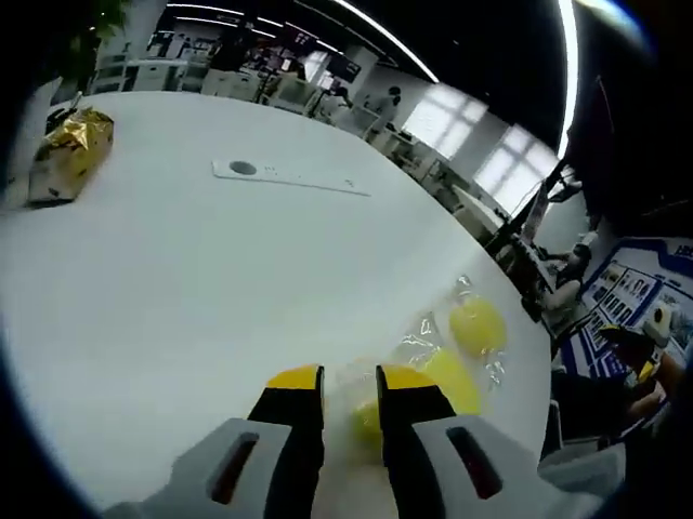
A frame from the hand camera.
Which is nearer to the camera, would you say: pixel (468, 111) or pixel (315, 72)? pixel (468, 111)
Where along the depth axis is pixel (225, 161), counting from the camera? 0.9ft
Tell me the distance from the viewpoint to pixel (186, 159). 0.8ft
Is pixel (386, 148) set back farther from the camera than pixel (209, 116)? yes
